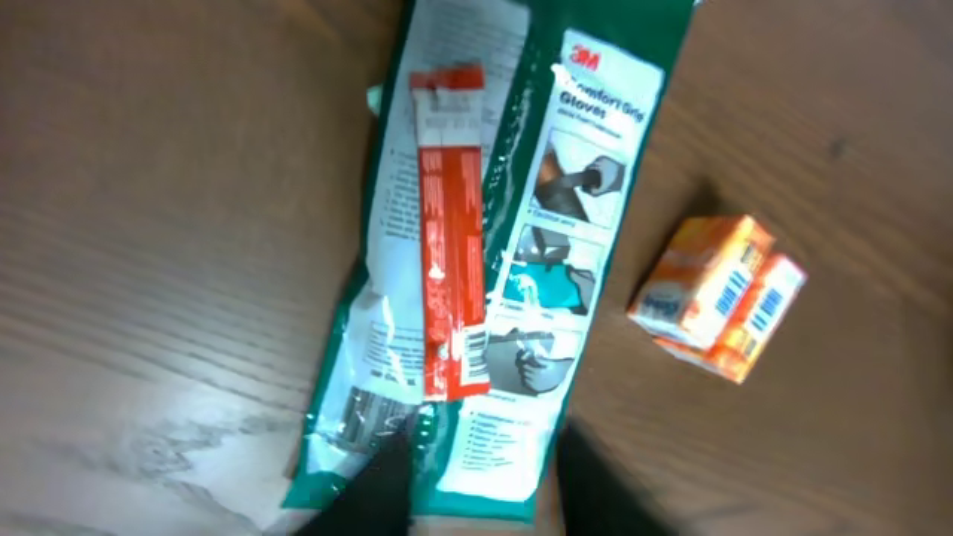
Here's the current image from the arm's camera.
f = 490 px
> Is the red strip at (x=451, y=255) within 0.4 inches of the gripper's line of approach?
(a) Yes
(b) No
(b)
